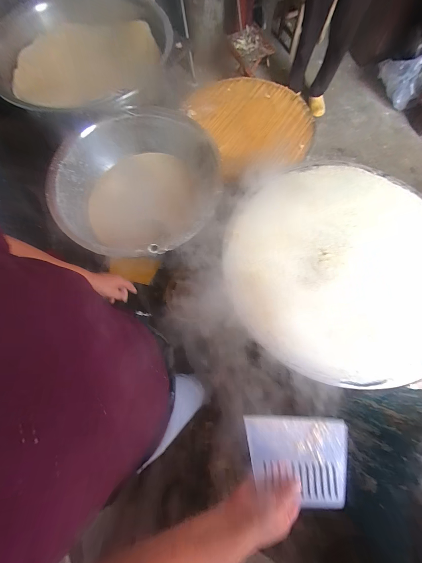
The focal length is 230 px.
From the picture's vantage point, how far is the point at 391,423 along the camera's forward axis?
687 millimetres

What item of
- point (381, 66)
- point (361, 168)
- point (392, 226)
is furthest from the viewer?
point (381, 66)

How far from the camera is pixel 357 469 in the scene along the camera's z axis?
0.706 meters

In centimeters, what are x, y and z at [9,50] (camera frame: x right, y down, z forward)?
(-72.1, -82.7, 80.5)

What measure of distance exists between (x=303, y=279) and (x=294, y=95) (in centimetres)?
91.0

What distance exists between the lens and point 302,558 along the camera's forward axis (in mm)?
967

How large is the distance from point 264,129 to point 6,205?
4.096ft

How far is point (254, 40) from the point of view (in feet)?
4.299

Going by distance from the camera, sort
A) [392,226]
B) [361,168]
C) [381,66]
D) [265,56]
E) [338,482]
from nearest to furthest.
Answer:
[338,482] → [392,226] → [361,168] → [265,56] → [381,66]

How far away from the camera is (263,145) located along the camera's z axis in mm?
921

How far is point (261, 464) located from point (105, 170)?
98.8cm

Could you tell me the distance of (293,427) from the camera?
39.4cm

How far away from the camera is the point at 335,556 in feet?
2.942

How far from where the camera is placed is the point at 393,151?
147.4 centimetres

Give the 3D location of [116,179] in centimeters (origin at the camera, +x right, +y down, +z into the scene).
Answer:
(-37.2, -39.9, 88.5)

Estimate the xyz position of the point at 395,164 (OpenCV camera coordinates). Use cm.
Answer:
(121.6, -76.9, 148.4)

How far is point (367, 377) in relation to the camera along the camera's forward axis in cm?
51.1

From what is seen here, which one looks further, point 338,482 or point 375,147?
point 375,147

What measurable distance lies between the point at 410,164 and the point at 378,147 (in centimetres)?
23.4

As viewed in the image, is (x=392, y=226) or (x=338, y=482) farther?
(x=392, y=226)

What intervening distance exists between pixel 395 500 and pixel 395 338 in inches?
16.75

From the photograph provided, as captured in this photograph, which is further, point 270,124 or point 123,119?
point 270,124

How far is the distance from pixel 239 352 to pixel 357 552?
39.68 inches
